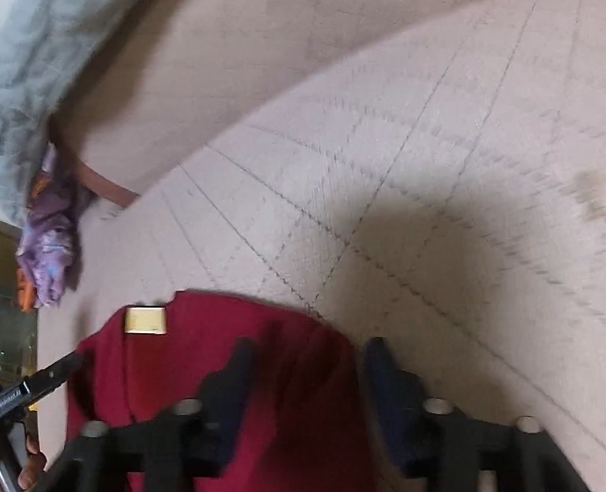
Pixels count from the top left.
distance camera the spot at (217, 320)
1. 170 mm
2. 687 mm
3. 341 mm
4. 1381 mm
1
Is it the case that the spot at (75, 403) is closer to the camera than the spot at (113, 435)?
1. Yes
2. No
2
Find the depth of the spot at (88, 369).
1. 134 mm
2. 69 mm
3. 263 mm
3
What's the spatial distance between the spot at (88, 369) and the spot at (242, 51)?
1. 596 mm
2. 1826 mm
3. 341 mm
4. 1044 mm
3
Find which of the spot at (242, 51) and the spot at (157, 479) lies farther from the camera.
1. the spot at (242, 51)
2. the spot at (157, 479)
1
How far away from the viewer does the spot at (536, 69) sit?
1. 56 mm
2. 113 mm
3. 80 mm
2
